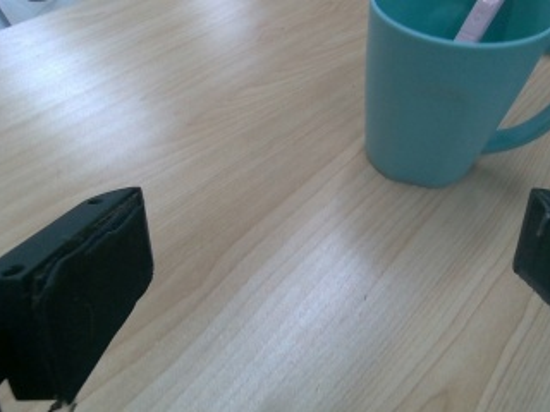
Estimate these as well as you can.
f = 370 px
* **farther from viewpoint pixel (275, 30) vs pixel (0, 217):** pixel (275, 30)
* **pixel (210, 354) depth estimate (m):** 0.181
* **Euclidean distance pixel (210, 354) to pixel (420, 102) (m):** 0.160
* **pixel (201, 90) depth (from camera) (m):** 0.311
* **true distance pixel (275, 30) to pixel (437, 270) (m):** 0.280
* **pixel (420, 102) camera distance (m):** 0.179
* **camera depth of pixel (466, 126) (m):** 0.181
* **pixel (437, 270) range from camera (m):** 0.194
